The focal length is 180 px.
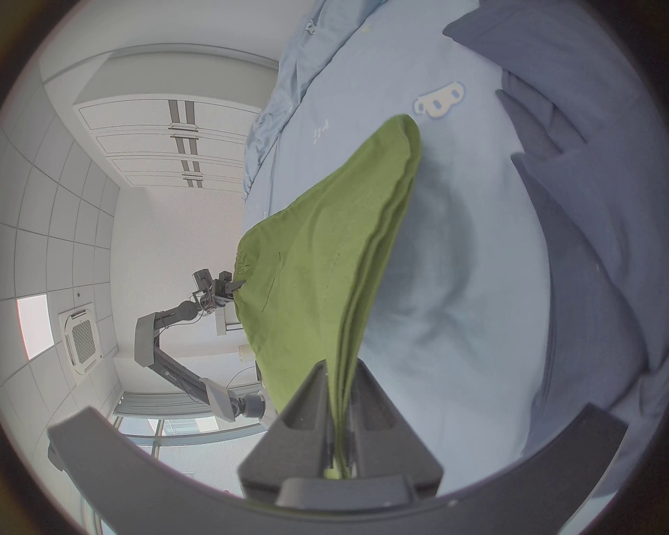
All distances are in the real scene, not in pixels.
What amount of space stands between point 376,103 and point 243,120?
4.472 ft

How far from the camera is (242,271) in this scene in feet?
1.462

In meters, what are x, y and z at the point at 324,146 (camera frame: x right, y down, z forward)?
(-0.015, -0.204, 0.268)

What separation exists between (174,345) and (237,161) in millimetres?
3391

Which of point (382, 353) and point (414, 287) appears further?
point (382, 353)

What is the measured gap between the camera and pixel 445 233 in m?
0.120

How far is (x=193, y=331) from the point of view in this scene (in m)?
2.738

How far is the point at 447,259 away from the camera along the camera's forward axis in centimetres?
11.9

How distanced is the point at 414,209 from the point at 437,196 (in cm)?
2.2

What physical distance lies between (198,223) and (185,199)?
15.35 inches

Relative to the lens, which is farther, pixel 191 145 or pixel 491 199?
pixel 191 145

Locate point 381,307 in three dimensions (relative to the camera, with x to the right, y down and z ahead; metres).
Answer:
(0.047, 0.038, 0.172)

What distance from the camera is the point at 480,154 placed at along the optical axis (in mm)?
91

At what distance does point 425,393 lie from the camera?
0.411 feet

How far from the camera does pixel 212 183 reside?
1.833 m

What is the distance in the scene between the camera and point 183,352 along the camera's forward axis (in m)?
2.635

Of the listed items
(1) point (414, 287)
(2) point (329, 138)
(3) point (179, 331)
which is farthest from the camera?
(3) point (179, 331)

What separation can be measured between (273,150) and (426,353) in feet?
2.483

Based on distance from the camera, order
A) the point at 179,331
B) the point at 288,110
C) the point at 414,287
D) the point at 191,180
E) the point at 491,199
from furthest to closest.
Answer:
the point at 179,331 → the point at 191,180 → the point at 288,110 → the point at 414,287 → the point at 491,199

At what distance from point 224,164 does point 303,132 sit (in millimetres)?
1721

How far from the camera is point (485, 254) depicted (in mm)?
96

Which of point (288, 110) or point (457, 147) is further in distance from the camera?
point (288, 110)

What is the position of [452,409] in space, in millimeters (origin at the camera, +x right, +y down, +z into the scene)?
(94, 111, 103)
